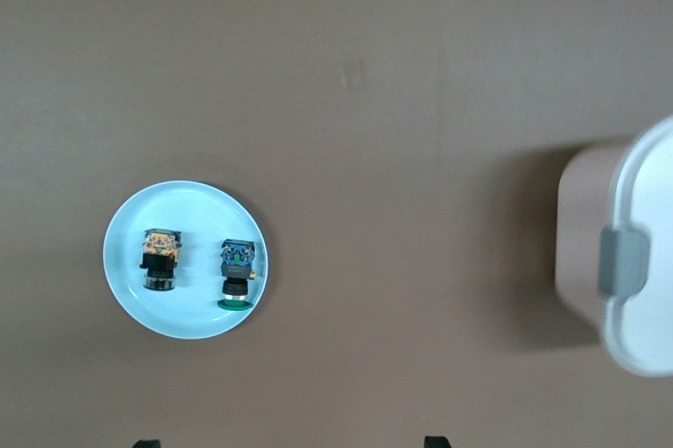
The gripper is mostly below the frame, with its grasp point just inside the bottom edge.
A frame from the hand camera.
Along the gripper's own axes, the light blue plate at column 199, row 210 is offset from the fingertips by 5.2 inches left, 4.3 inches up and 13.8 inches forward.
